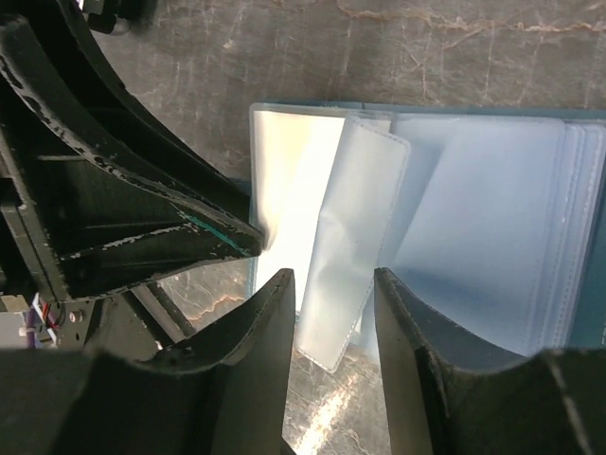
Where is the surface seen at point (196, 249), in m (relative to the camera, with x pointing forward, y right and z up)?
(0.184, -0.046, -0.010)

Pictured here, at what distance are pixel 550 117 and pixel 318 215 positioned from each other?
90 mm

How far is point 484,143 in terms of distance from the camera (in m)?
0.13

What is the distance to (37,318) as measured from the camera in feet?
1.35

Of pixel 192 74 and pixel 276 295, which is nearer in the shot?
pixel 276 295

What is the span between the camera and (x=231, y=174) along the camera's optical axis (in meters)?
0.23

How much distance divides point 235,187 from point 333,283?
72 millimetres

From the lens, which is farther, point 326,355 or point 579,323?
point 326,355

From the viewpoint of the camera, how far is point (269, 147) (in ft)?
0.60

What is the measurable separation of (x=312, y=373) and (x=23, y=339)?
376 millimetres

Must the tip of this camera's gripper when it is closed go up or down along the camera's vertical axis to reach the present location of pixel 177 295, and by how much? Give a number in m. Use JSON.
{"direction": "down", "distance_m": 0.026}

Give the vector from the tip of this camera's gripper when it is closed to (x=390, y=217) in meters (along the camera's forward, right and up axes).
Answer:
(0.003, 0.021, 0.021)

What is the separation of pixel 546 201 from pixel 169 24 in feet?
0.78

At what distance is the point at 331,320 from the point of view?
172 millimetres

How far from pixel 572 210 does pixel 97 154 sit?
15.2cm

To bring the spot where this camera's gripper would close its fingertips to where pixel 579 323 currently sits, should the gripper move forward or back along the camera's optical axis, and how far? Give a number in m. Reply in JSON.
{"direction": "back", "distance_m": 0.027}

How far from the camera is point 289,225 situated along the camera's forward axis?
0.18 metres

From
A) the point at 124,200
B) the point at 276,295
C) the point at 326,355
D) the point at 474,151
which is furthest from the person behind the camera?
the point at 326,355

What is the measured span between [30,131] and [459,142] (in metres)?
0.14

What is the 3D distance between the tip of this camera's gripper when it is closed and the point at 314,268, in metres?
0.02

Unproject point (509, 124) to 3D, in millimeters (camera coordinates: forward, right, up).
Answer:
(131, 69, 34)

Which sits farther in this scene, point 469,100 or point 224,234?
point 224,234

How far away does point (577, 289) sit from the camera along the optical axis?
0.12 metres

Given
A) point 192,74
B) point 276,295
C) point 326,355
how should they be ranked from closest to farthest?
point 276,295, point 326,355, point 192,74

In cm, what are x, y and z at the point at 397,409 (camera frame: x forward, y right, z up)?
(9.4, 2.2, -4.3)

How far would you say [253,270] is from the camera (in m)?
0.22

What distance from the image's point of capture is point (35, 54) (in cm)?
12.5
